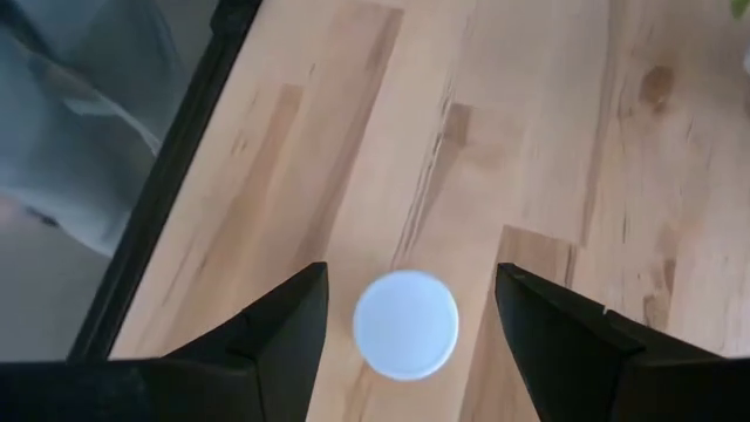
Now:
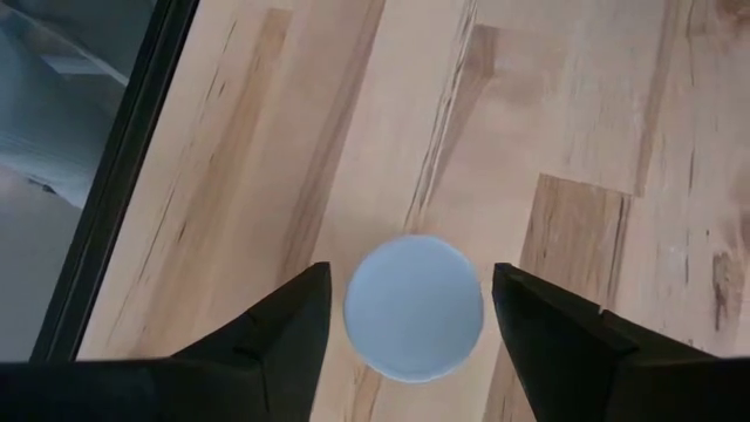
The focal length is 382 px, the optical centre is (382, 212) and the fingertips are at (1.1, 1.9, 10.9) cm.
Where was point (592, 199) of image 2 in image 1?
[546, 247]
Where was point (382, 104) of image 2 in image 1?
[376, 165]
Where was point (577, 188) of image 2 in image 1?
[533, 237]
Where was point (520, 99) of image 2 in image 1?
[488, 164]
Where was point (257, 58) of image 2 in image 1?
[274, 123]
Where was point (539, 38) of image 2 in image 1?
[503, 116]
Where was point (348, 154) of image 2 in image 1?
[346, 205]
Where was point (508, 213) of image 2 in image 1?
[477, 256]
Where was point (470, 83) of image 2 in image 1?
[447, 151]
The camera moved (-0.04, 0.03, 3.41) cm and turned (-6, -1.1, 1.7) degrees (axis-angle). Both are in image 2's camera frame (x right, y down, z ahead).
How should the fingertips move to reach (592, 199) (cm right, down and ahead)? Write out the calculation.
In image 1: (546, 247)
Lens distortion: small
With the camera's turn undone = (546, 247) rotated by (6, 1.1, -1.7) degrees = (555, 202)
Shift in x = 555 − 592 = -37 px
Pixels from centre = 555 − 382 = 173 px
Depth = (focal length × move right − pixels from centre × move ahead) ÷ shift = (382 × (-0.04) − 173 × 3.41) ÷ (-37) = (-15.28 − 589.93) ÷ (-37) = -605.21 ÷ (-37) = 16.4 cm
Right of the camera = (x − centre x) × depth ÷ focal length = (592 − 382) × 16.4 ÷ 382 = 9.0 cm
Down from the camera = (y − centre y) × depth ÷ focal length = (199 − 212) × 16.4 ÷ 382 = -0.6 cm
From the fingertips = (right, down, depth) − fingertips = (9.0, -0.6, 16.4) − (1.1, 1.9, 10.9) = (7.9, -2.5, 5.5) cm
Between the fingers? no
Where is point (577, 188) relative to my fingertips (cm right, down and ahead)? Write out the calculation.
In image 1: (533, 237)
Lens distortion: small
With the camera's turn undone = (533, 237) rotated by (6, 1.1, -1.7) degrees = (542, 192)
Shift in x = 542 − 577 = -35 px
Pixels from centre = 542 − 382 = 160 px
Depth = (focal length × move right − pixels from centre × move ahead) ÷ shift = (382 × (-0.04) − 160 × 3.41) ÷ (-35) = (-15.28 − 545.6) ÷ (-35) = -560.88 ÷ (-35) = 16.0 cm
Right of the camera = (x − centre x) × depth ÷ focal length = (577 − 382) × 16.0 ÷ 382 = 8.2 cm
Down from the camera = (y − centre y) × depth ÷ focal length = (188 − 212) × 16.0 ÷ 382 = -1.0 cm
From the fingertips = (right, down, depth) − fingertips = (8.2, -1.0, 16.0) − (1.1, 1.9, 10.9) = (7.1, -2.9, 5.1) cm
Between the fingers? no
